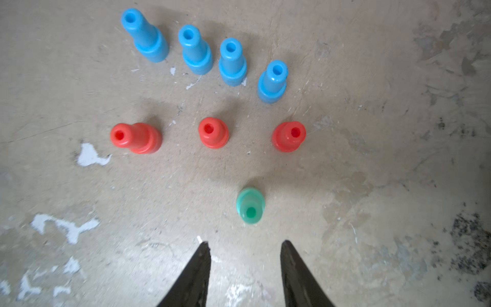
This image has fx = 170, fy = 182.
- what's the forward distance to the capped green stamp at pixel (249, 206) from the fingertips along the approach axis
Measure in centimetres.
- about 3.8 cm
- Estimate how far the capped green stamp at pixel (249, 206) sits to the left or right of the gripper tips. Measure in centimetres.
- right by 0.3 cm
